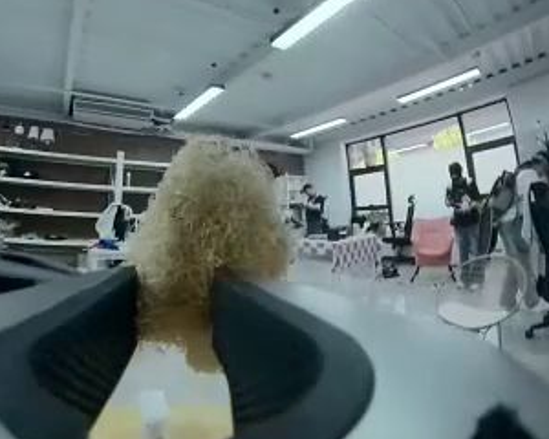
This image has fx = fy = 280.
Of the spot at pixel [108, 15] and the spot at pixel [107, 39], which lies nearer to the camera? The spot at pixel [108, 15].
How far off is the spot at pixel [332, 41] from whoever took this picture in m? About 2.89 m.
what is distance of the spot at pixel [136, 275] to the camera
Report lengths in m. About 0.10 m.
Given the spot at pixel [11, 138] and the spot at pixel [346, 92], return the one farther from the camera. The spot at pixel [346, 92].
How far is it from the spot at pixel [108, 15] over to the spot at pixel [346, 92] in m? About 3.79 m.
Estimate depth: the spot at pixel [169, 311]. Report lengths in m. About 0.11 m.
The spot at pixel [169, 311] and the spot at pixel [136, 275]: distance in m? About 0.02 m.
